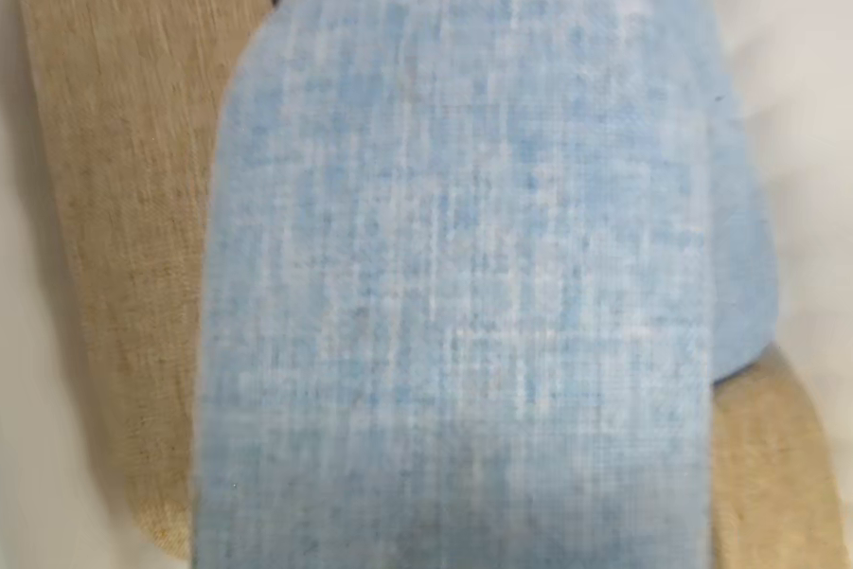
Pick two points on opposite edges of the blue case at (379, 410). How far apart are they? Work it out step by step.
Physical size ≈ 5.6 cm
Opposite edges: (197, 406), (710, 419)
Size in the image = sqrt((710 - 197)^2 + (419 - 406)^2) = 513 px
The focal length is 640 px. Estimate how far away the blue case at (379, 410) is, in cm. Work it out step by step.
Depth = focal length * physical size / size in the image = 640 * 5.6 / 513 = 7.0 cm
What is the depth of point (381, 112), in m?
0.070
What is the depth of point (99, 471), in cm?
14.9
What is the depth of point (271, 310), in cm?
6.8
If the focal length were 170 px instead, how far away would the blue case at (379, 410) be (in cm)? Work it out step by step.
Depth = focal length * physical size / size in the image = 170 * 5.6 / 513 = 1.9 cm
